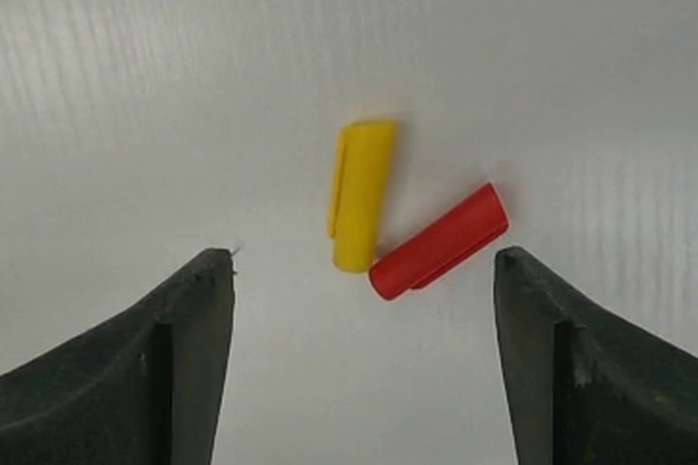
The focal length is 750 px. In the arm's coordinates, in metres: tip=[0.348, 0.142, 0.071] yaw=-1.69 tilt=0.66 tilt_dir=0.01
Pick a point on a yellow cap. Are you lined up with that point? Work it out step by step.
Yellow cap: at (366, 144)
Going straight down, the gripper lands at: (383, 201)
Gap right in the picture: about -0.004 m
Gap up in the picture: about 0.015 m
Picture right, in the arm's axes = (cos(yaw), sin(yaw)) = (cos(-1.69), sin(-1.69)) = (-0.119, -0.993)
Picture up, in the arm's axes = (-sin(yaw), cos(yaw)) = (0.993, -0.119)
Move = gap right * picture right + gap up * picture up = -0.004 * (-0.119, -0.993) + 0.015 * (0.993, -0.119) = (0.015, 0.002) m
Goal = tip + move = (0.348, 0.142) + (0.015, 0.002) = (0.363, 0.144) m
Distance to move = sqrt(0.015^2 + 0.002^2) = 0.015 m
Lined up (within 0.02 m)? 0.015 < 0.02, so yes
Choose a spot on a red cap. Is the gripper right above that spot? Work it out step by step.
Red cap: at (477, 221)
Going straight down, the gripper lands at: (383, 201)
Gap right in the picture: about 0.025 m
Gap up in the picture: about -0.005 m
Picture right, in the arm's axes = (cos(yaw), sin(yaw)) = (cos(-1.69), sin(-1.69)) = (-0.119, -0.993)
Picture up, in the arm's axes = (-sin(yaw), cos(yaw)) = (0.993, -0.119)
Move = gap right * picture right + gap up * picture up = 0.025 * (-0.119, -0.993) + (-0.005) * (0.993, -0.119) = (-0.008, -0.024) m
Goal = tip + move = (0.348, 0.142) + (-0.008, -0.024) = (0.340, 0.118) m
Distance to move = sqrt((-0.008)^2 + (-0.024)^2) = 0.025 m
Lined up (within 0.02 m)? 0.025 >= 0.02, so no
